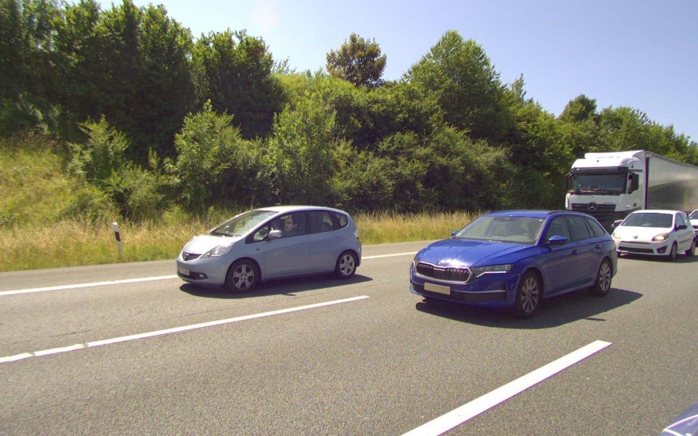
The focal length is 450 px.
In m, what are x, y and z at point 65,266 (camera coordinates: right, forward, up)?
(-7.01, 10.64, -1.17)

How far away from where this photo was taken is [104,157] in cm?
1704

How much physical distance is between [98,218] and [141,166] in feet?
21.0

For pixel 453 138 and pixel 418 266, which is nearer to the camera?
pixel 418 266

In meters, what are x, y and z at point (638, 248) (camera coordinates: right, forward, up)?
(8.73, 14.22, -0.87)

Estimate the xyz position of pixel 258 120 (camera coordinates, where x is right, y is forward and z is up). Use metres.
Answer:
(-5.34, 26.12, 5.58)

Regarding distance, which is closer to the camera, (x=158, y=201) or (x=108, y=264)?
(x=108, y=264)

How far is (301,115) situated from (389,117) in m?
10.2

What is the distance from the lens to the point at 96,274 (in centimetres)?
931

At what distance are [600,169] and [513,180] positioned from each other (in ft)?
42.2

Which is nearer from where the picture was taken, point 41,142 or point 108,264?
point 108,264

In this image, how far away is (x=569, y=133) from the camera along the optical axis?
156 feet

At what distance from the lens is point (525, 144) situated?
1473 inches

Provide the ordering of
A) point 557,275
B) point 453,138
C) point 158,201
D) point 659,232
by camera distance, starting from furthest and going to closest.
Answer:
point 453,138 > point 158,201 > point 659,232 > point 557,275

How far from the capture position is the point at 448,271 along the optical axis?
21.0 feet

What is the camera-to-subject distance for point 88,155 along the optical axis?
18881 millimetres

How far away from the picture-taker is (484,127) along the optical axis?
36670 mm

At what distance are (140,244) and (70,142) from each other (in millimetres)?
9492

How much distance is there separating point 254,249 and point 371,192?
16.2 meters

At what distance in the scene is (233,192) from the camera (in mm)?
20897

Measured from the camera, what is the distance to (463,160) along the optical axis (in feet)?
96.4

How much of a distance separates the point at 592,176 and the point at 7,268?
73.7 feet

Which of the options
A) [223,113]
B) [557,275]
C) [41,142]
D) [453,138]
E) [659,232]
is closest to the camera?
[557,275]
